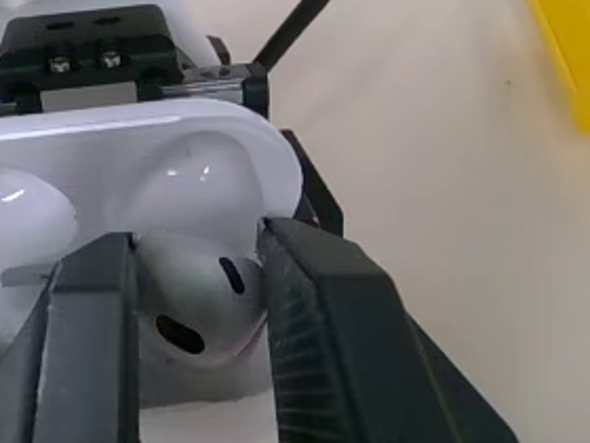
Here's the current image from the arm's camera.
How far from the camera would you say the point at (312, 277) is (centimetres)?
Its depth is about 8.0 cm.
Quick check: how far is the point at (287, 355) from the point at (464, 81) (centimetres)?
~31.8 cm
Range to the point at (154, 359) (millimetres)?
Estimated at 102 mm.
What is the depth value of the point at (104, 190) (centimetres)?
Looks like 10.5 cm.
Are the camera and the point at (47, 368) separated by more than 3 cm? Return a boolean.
True
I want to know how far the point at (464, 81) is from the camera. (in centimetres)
Somewhere near 38.6 cm.
